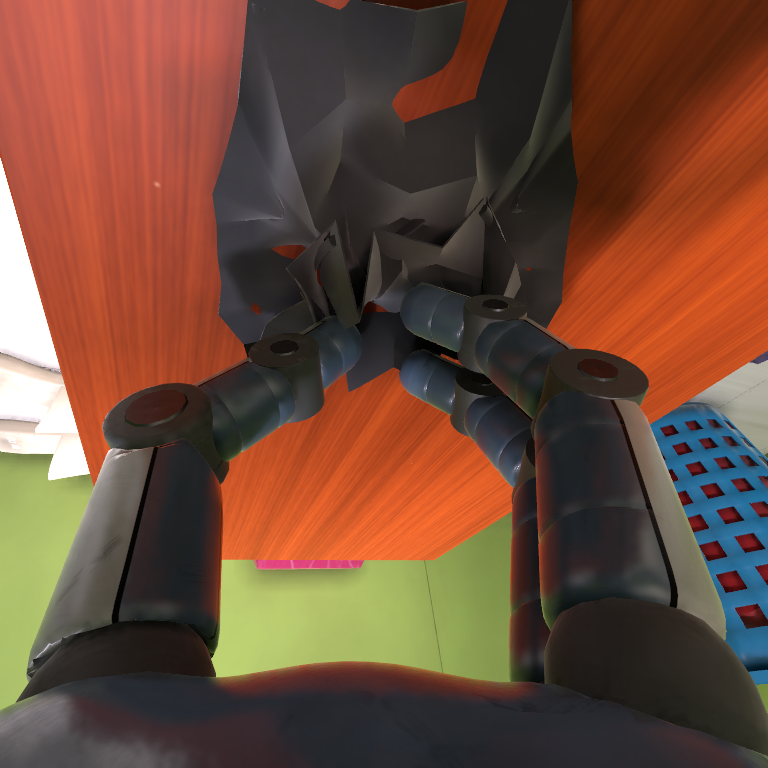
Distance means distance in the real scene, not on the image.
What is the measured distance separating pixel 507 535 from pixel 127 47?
116.6cm

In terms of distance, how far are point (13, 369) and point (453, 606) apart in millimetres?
933

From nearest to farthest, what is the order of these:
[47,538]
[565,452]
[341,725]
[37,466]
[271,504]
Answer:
[341,725] < [565,452] < [271,504] < [47,538] < [37,466]

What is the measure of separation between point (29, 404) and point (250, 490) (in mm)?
683

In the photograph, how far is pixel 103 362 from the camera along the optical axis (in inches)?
5.69

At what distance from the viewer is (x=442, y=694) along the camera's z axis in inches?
1.31

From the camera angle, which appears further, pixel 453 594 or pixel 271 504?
pixel 453 594

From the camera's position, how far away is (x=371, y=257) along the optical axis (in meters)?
0.108

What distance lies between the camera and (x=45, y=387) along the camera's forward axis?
0.610m

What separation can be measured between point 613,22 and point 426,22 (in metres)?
0.042

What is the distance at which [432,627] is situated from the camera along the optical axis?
848 mm

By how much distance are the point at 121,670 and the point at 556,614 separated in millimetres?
50

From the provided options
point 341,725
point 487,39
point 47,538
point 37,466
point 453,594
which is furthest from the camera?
point 453,594

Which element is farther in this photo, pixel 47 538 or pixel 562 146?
pixel 47 538

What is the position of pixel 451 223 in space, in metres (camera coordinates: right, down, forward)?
(0.019, -0.045, 0.111)

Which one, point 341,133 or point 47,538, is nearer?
point 341,133

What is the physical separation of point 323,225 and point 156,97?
0.144 ft

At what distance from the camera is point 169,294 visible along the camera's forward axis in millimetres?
125

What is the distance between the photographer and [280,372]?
0.322 feet

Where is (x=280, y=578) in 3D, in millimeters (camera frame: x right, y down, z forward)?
(-210, 394, 797)

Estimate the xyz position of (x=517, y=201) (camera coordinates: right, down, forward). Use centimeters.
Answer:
(3.8, -5.2, 11.2)

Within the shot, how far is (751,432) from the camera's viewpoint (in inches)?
42.17

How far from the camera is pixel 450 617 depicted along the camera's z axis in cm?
87.5
